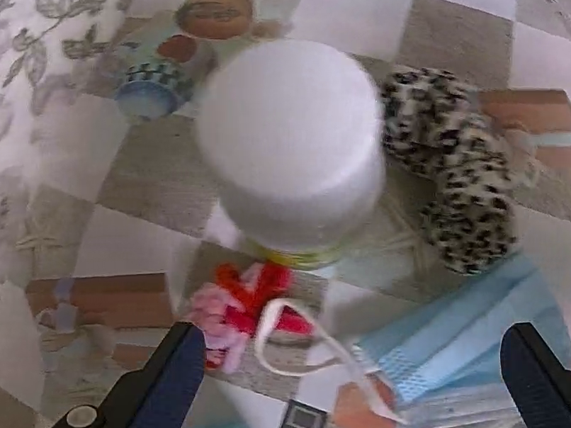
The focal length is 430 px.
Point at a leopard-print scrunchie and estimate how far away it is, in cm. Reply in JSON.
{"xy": [452, 165], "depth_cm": 16.6}
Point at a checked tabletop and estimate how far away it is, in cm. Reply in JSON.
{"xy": [494, 23], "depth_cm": 24.5}
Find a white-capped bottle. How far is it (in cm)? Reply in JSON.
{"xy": [292, 144], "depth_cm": 10.9}
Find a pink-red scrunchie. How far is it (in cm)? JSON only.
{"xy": [239, 307], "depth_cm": 17.3}
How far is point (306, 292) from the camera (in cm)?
19.9
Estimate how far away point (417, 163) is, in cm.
20.2
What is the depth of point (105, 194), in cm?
20.9
